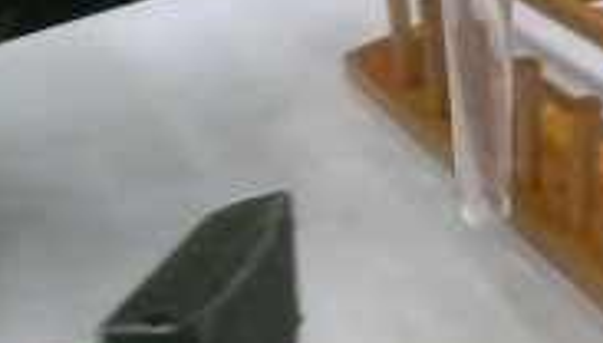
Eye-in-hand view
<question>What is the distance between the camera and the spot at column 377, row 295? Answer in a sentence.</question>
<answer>The spot at column 377, row 295 sits about 0.271 m away.</answer>
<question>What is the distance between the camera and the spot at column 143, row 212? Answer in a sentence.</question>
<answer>The spot at column 143, row 212 sits about 0.336 m away.</answer>
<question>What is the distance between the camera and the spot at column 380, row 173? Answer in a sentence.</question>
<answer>The spot at column 380, row 173 sits about 0.324 m away.</answer>
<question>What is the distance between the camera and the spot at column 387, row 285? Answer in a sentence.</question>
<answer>The spot at column 387, row 285 sits about 0.274 m away.</answer>
